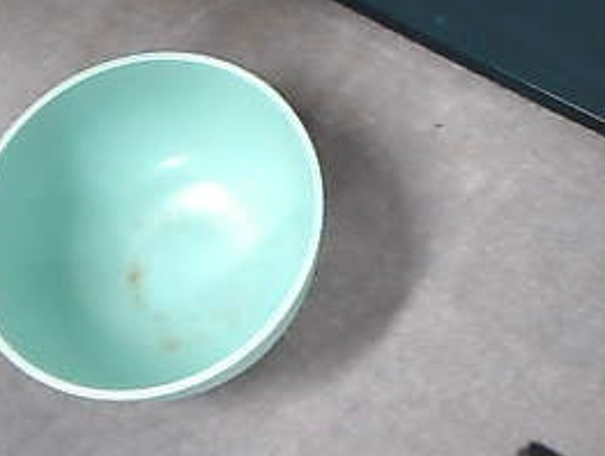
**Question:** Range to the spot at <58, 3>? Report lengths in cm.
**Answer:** 43.3

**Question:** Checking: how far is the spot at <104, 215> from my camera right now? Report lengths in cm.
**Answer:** 38.3

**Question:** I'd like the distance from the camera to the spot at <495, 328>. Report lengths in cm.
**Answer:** 35.0

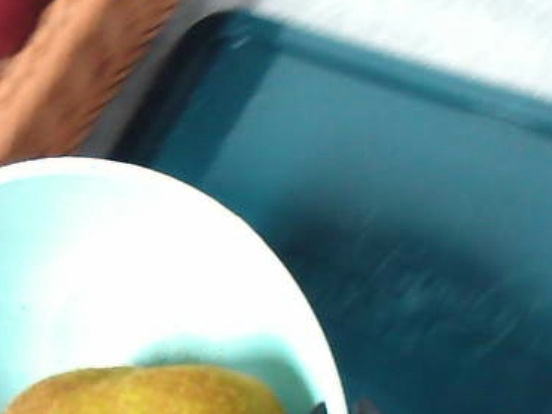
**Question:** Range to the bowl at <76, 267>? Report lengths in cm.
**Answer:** 16.2

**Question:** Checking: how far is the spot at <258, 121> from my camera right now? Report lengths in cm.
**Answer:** 26.5

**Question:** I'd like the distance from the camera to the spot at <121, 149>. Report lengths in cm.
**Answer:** 27.8

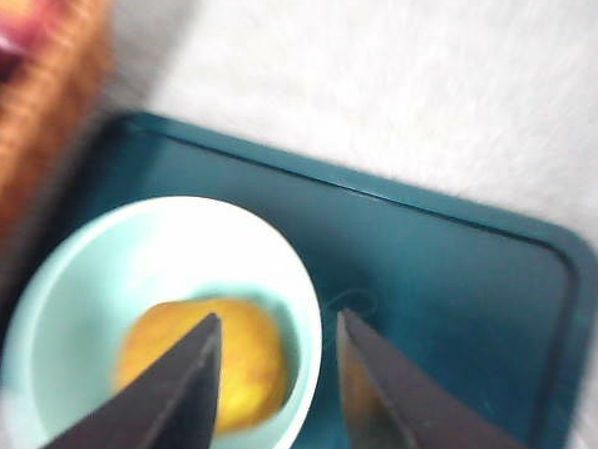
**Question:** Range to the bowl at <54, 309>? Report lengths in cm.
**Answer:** 23.6

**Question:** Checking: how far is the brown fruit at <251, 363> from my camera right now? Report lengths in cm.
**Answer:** 22.4

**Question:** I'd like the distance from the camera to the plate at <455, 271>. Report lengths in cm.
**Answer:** 26.7

